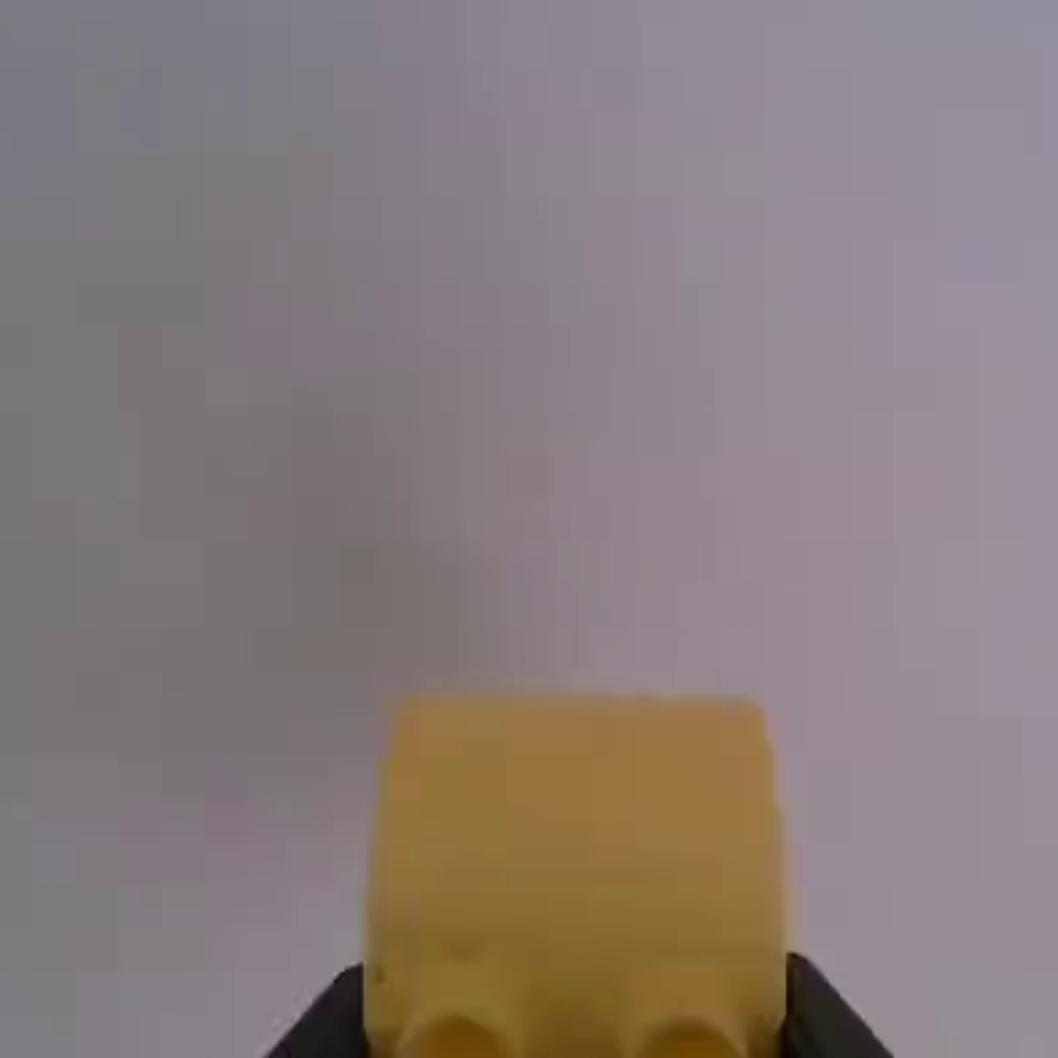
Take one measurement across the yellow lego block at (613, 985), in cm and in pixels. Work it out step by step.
True size ≈ 3.2 cm
Endpoints: (367, 985), (784, 985)
Size in the image = 784 - 367 = 417 px
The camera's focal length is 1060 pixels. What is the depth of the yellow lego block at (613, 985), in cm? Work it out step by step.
Distance from the camera = focal length · true size / size in the image = 1060 · 3.2 / 417 = 8.1 cm
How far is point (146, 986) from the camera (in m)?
0.177
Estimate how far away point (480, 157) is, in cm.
16.9
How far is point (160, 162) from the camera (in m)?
0.159
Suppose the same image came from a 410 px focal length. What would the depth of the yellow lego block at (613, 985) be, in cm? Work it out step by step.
Distance from the camera = focal length · true size / size in the image = 410 · 3.2 / 417 = 3.1 cm
